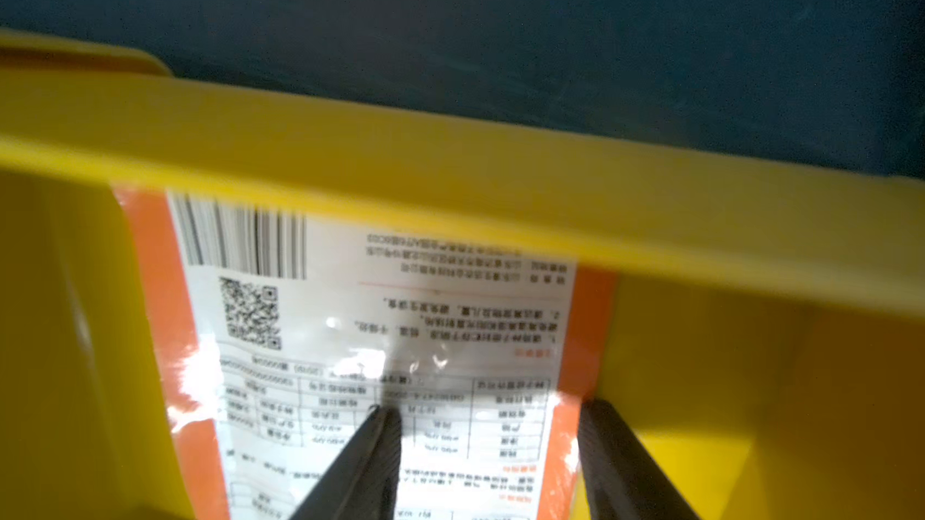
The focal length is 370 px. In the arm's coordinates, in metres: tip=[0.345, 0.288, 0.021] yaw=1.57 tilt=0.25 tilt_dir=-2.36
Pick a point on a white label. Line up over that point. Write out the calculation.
White label: at (346, 318)
Going straight down, the gripper lands at: (500, 428)
Gap right in the image: about -0.039 m
Gap up in the image: about 0.030 m
Image right, in the arm's axes = (cos(yaw), sin(yaw)) = (cos(1.57), sin(1.57)) = (0.001, 1.000)
Image up, in the arm's axes = (-sin(yaw), cos(yaw)) = (-1.000, 0.001)
Move = gap right * image right + gap up * image up = -0.039 * (0.001, 1.000) + 0.030 * (-1.000, 0.001) = (-0.030, -0.039) m
New position = tip + move = (0.345, 0.288) + (-0.030, -0.039) = (0.315, 0.249) m
Length of the move = sqrt((-0.030)^2 + (-0.039)^2) = 0.049 m
Lined up before the move (within 0.02 m)? 0.049 >= 0.02, so no
